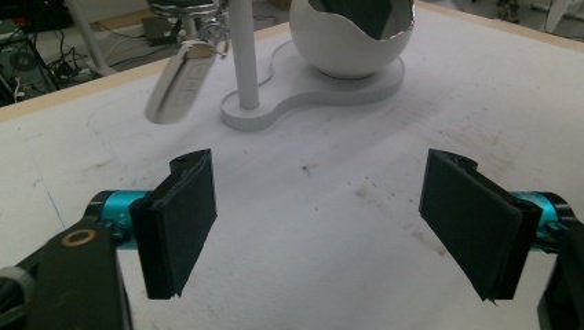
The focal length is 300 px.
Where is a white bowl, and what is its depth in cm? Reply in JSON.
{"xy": [349, 55], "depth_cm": 29.9}
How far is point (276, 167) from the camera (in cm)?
25.9
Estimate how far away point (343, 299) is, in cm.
17.8
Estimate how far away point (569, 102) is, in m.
0.344
